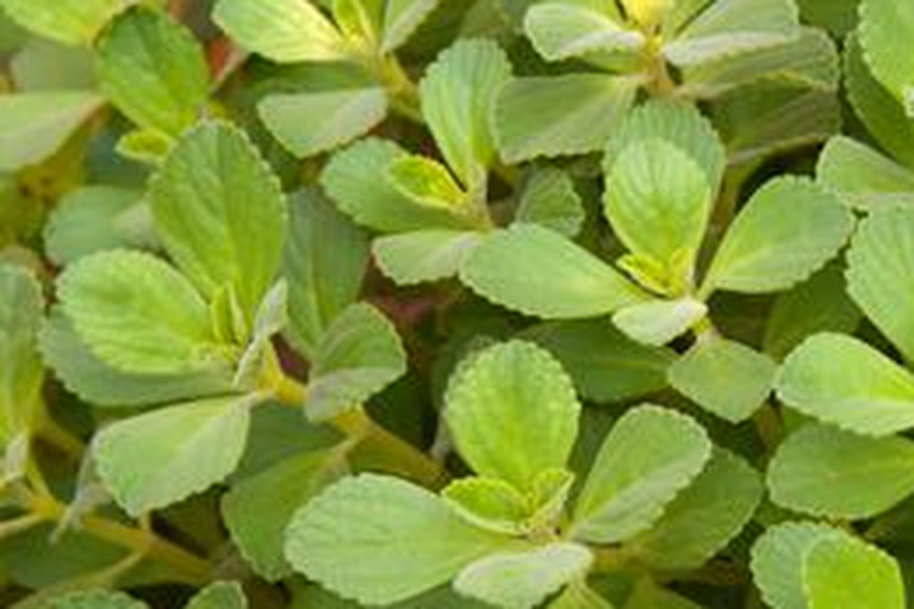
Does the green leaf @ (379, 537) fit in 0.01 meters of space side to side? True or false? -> False.
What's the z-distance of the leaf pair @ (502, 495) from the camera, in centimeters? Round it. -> Around 55 centimeters.
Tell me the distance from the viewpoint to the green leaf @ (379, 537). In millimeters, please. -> Around 545 millimeters.
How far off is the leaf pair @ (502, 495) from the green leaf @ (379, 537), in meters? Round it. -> Around 0.02 meters.
